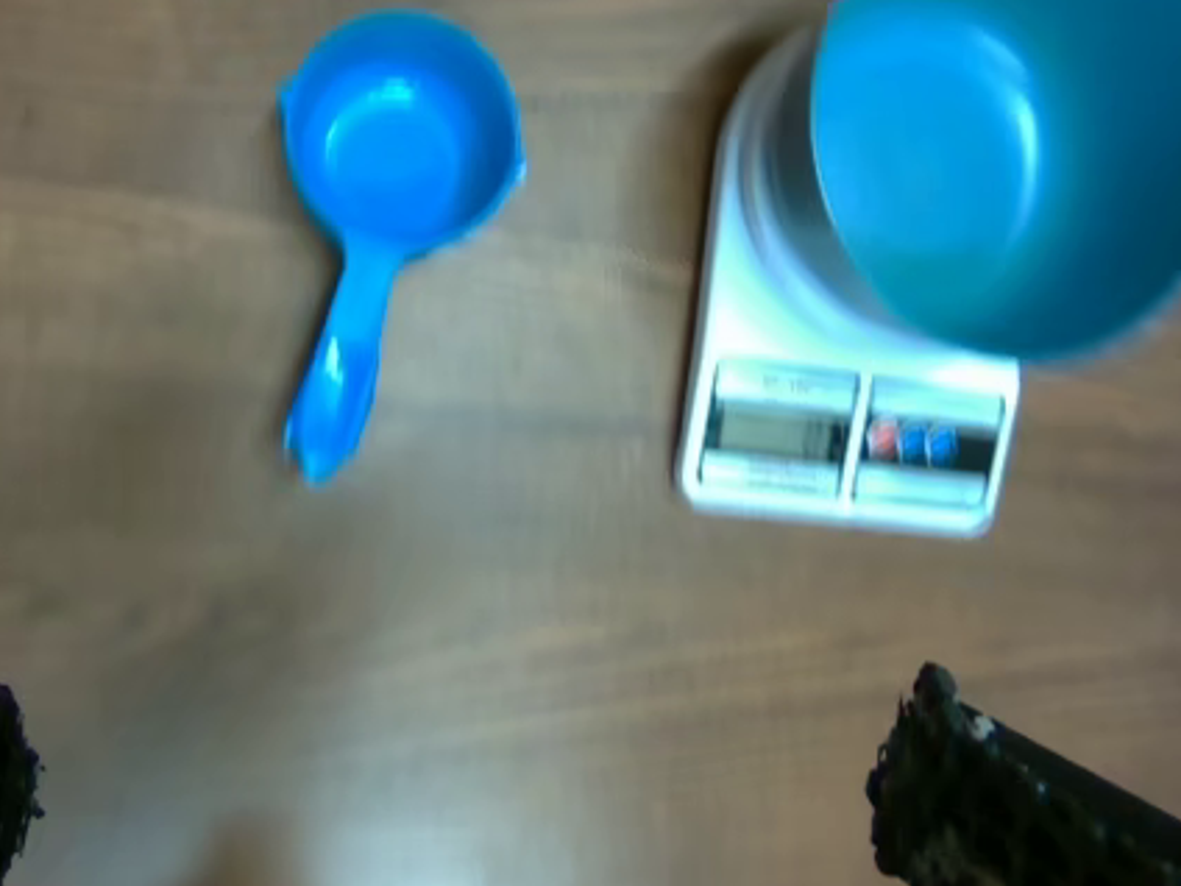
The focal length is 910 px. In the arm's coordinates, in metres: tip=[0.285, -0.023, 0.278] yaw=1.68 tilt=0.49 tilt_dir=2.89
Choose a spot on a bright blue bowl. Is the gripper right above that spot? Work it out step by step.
Bright blue bowl: at (1023, 98)
Going straight down, the gripper lands at: (343, 498)
Gap right in the picture ~ 0.284 m
Gap up in the picture ~ 0.171 m
Picture right, in the arm's axes = (cos(yaw), sin(yaw)) = (cos(1.68), sin(1.68)) = (-0.109, 0.994)
Picture up, in the arm's axes = (-sin(yaw), cos(yaw)) = (-0.994, -0.109)
Move = gap right * picture right + gap up * picture up = 0.284 * (-0.109, 0.994) + 0.171 * (-0.994, -0.109) = (-0.201, 0.264) m
Goal = tip + move = (0.285, -0.023) + (-0.201, 0.264) = (0.084, 0.241) m
Distance to move = sqrt((-0.201)**2 + 0.264**2) = 0.332 m
Lined up (within 0.02 m)? 0.332 >= 0.02, so no
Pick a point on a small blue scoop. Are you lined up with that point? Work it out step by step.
Small blue scoop: at (399, 110)
Going straight down, the gripper lands at: (343, 498)
Gap right in the picture ~ 0.021 m
Gap up in the picture ~ 0.158 m
Picture right, in the arm's axes = (cos(yaw), sin(yaw)) = (cos(1.68), sin(1.68)) = (-0.109, 0.994)
Picture up, in the arm's axes = (-sin(yaw), cos(yaw)) = (-0.994, -0.109)
Move = gap right * picture right + gap up * picture up = 0.021 * (-0.109, 0.994) + 0.158 * (-0.994, -0.109) = (-0.159, 0.004) m
Goal = tip + move = (0.285, -0.023) + (-0.159, 0.004) = (0.126, -0.019) m
Distance to move = sqrt((-0.159)**2 + 0.004**2) = 0.159 m
Lined up (within 0.02 m)? 0.159 >= 0.02, so no
